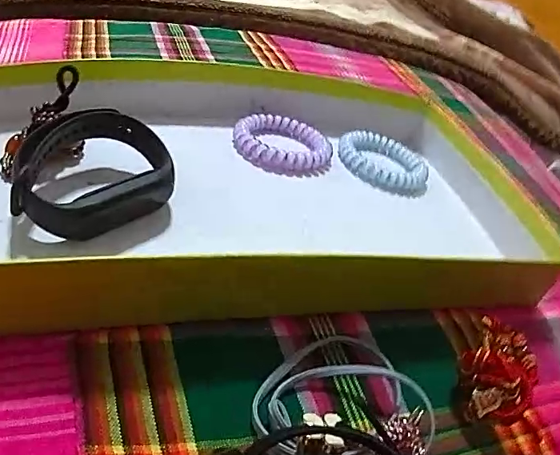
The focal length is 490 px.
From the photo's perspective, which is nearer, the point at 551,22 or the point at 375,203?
the point at 375,203

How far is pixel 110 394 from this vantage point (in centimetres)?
13.0

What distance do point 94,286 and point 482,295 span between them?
161 mm

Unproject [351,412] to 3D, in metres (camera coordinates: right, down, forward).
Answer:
(0.024, 0.059, 0.151)

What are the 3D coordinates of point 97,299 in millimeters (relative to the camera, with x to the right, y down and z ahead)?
(-53, 20, 135)

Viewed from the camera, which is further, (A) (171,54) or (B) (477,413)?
(A) (171,54)

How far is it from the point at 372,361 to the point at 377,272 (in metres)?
0.033

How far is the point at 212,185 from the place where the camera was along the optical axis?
0.220 metres

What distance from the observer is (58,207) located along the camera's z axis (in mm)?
158

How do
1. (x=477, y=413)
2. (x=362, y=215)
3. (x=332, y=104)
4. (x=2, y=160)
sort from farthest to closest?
(x=332, y=104)
(x=362, y=215)
(x=2, y=160)
(x=477, y=413)

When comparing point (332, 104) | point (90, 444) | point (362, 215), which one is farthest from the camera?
point (332, 104)

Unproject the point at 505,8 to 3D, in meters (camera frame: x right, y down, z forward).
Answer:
(0.760, -0.784, 1.435)

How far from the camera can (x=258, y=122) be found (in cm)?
26.9

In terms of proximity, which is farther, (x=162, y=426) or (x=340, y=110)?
(x=340, y=110)

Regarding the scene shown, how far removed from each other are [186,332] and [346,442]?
2.48 inches

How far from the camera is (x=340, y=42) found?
588mm

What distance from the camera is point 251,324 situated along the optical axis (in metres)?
0.167

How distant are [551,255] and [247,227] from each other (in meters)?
0.155

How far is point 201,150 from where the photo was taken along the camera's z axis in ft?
0.794

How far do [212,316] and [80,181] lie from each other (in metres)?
0.090

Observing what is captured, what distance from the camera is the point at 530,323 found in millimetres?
224

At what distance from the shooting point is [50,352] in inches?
5.29

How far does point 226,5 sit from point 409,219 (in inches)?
16.28
